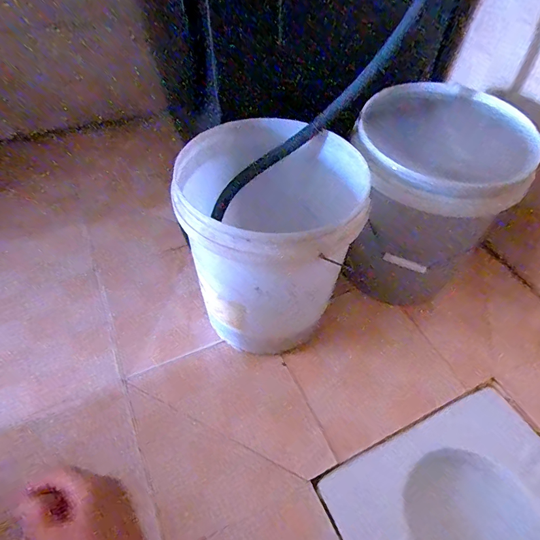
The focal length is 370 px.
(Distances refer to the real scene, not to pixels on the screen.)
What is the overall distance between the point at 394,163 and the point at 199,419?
1.866ft

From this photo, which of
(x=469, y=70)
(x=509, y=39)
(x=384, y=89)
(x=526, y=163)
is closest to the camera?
(x=526, y=163)

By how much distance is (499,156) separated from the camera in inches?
23.99

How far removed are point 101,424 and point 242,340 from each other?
0.281 meters

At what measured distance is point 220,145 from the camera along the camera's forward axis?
2.073 ft

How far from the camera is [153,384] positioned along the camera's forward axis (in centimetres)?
69.1

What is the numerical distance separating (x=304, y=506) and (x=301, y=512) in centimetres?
1.1

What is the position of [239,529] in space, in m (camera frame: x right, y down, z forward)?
(-0.048, 0.408, 0.585)

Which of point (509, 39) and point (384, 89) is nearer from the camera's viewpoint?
point (384, 89)

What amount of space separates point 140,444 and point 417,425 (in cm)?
49.9

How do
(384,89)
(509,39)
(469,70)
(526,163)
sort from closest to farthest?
(526,163) < (384,89) < (509,39) < (469,70)

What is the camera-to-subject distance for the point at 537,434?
27.45 inches

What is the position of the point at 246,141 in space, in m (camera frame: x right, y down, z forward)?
(-0.041, -0.224, 0.650)

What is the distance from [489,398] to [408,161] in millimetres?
488

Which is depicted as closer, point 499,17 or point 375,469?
point 375,469

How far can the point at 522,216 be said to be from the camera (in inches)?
32.83

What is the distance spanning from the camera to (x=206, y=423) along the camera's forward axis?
67.4cm

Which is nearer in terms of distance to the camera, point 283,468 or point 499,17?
point 283,468

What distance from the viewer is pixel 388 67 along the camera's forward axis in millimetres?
649

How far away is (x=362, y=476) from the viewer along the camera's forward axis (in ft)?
2.083

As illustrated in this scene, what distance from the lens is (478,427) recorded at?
27.32 inches

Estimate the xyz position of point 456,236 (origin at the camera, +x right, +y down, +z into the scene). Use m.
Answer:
(0.333, -0.060, 0.665)

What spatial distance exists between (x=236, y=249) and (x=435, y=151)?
387mm
